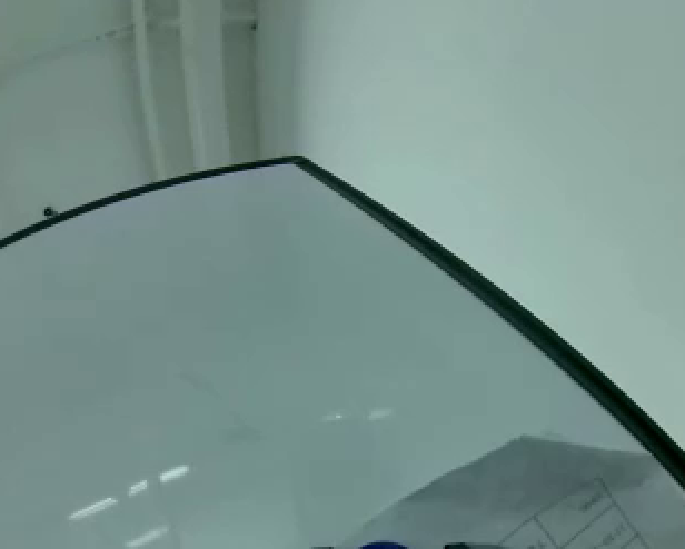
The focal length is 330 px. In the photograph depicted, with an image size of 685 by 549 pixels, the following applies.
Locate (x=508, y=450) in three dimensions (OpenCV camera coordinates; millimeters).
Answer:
(70, 70, 115)

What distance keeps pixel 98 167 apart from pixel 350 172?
1703 millimetres

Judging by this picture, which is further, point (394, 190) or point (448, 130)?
point (394, 190)

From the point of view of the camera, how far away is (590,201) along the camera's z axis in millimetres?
529

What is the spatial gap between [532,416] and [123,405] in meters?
0.192

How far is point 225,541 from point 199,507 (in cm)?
1.7

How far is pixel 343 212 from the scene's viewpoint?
12.39 inches

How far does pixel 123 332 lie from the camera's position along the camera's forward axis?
0.587 ft

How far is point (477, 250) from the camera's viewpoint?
79.4 cm

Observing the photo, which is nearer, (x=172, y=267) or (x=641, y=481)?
(x=641, y=481)

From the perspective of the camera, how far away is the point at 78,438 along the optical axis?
11.9cm

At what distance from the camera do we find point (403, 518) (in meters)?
0.092

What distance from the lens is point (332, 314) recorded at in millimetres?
191

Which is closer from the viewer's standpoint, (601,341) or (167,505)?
(167,505)

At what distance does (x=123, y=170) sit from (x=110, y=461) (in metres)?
2.447

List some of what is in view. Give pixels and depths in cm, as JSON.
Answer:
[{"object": "paper", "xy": [603, 518], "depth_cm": 8.5}]

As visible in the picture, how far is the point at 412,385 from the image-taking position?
147 millimetres

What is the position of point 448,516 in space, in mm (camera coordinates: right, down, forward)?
(36, 83, 92)
